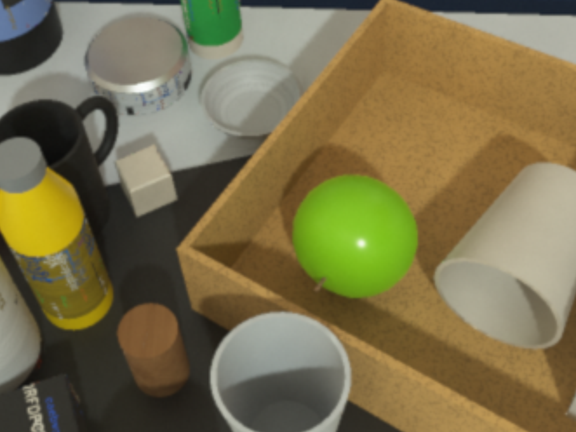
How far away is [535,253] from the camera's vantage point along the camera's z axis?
52.9 cm

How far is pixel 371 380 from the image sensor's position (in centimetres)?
52.5

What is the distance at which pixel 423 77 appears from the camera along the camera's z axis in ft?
2.299

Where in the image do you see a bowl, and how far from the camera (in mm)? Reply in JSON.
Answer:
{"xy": [249, 98], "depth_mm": 713}

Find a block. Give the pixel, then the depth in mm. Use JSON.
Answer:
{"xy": [145, 180], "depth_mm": 631}

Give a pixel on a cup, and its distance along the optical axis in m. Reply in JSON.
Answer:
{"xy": [529, 248], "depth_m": 0.531}

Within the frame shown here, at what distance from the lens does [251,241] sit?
2.076 feet
